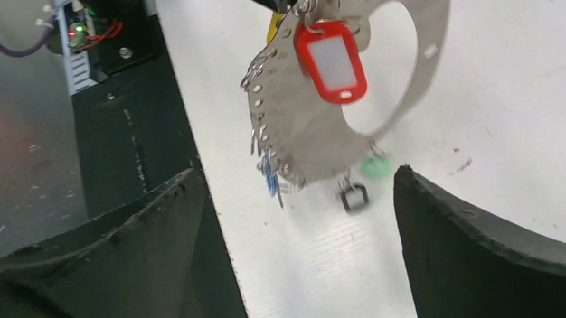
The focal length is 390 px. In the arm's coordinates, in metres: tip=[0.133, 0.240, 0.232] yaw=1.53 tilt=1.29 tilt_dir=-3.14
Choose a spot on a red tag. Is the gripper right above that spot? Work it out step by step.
Red tag: at (327, 51)
Going straight down, the gripper lands at: (337, 244)
Offset right in the image ~ 0.014 m (as if seen from straight overhead; perspective puts the point's pixel left of the landing spot)
Offset up in the image ~ 0.047 m
Image right, in the arm's axes = (cos(yaw), sin(yaw)) = (cos(1.53), sin(1.53)) = (0.041, 0.999)
Image up, in the arm's axes = (-sin(yaw), cos(yaw)) = (-0.999, 0.041)
Move = offset right * image right + offset up * image up = 0.014 * (0.041, 0.999) + 0.047 * (-0.999, 0.041) = (-0.046, 0.016) m
New position = tip + move = (0.133, 0.240) + (-0.046, 0.016) = (0.087, 0.256) m
Length of the move = sqrt((-0.046)**2 + 0.016**2) = 0.049 m
Lined up (within 0.02 m)? 0.049 >= 0.02, so no
